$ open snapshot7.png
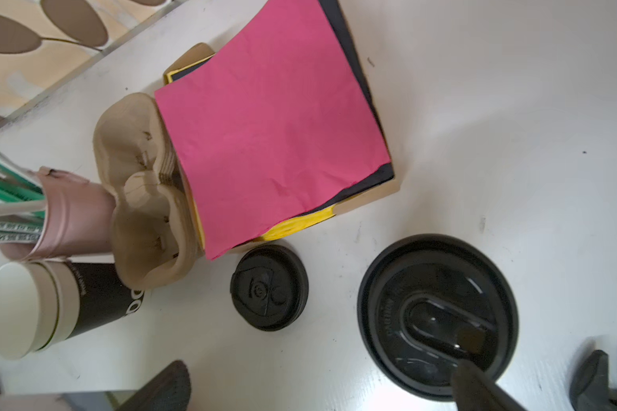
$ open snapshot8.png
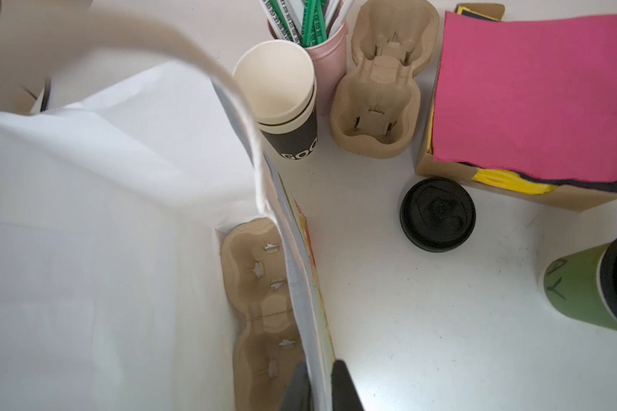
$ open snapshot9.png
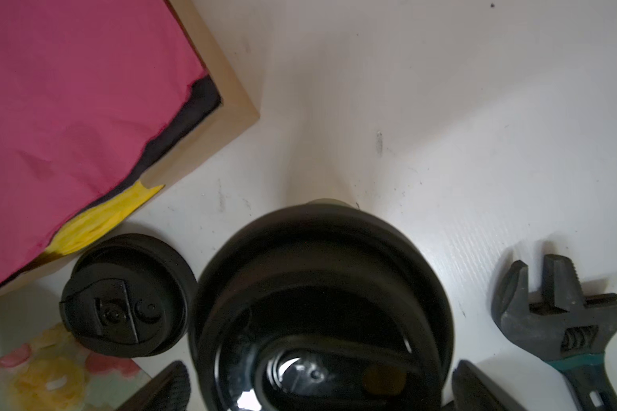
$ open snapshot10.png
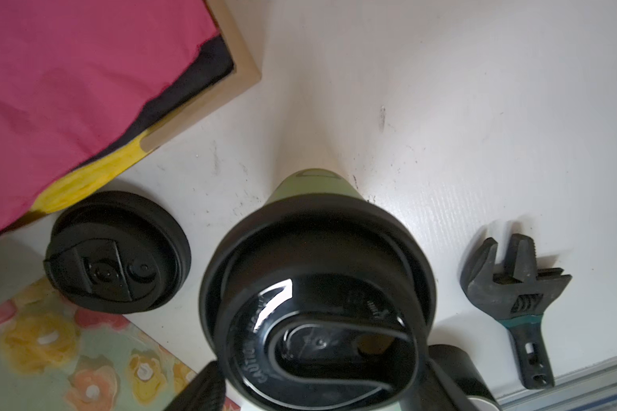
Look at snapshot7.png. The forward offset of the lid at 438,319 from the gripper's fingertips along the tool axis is 47 mm.
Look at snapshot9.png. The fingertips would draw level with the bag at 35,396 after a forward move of 45 mm.
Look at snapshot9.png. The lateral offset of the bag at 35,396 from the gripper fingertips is 180 mm left.
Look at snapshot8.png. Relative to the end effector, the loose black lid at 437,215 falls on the right.
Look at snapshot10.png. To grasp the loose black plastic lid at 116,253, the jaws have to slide left.
